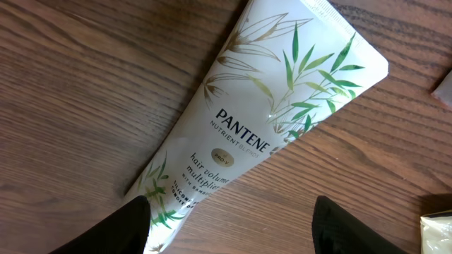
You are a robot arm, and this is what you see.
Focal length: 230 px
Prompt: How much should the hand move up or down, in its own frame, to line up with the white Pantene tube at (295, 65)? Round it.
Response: up by 5cm

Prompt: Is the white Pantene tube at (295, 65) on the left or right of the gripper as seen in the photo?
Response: right

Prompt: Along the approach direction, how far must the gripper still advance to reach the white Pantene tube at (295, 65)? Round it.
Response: roughly 4cm

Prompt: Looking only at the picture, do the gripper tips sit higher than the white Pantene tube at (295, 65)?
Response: no

